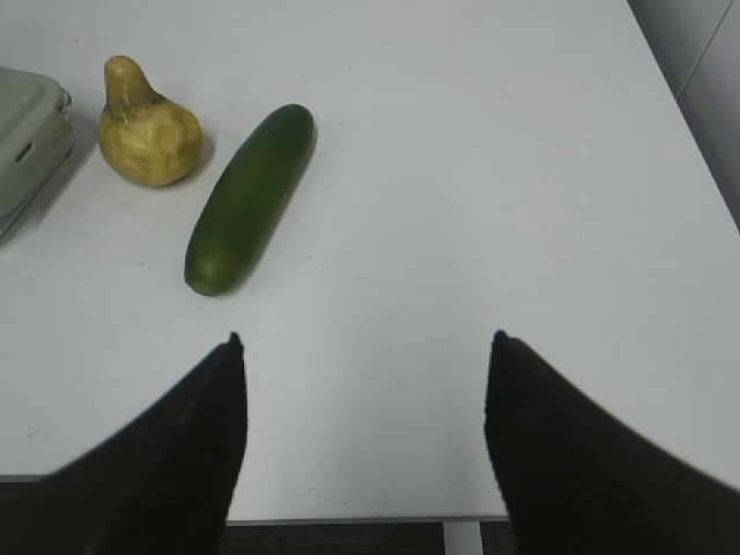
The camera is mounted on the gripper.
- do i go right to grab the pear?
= No.
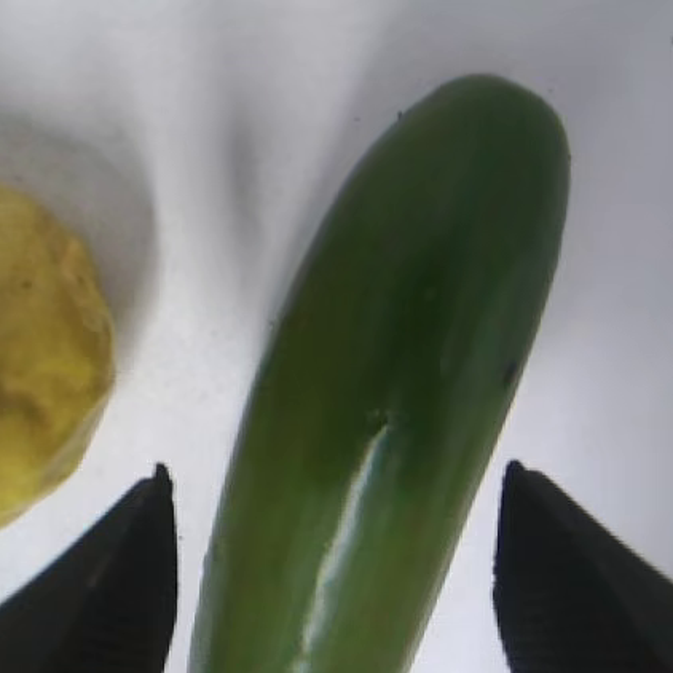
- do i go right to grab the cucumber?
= Yes.
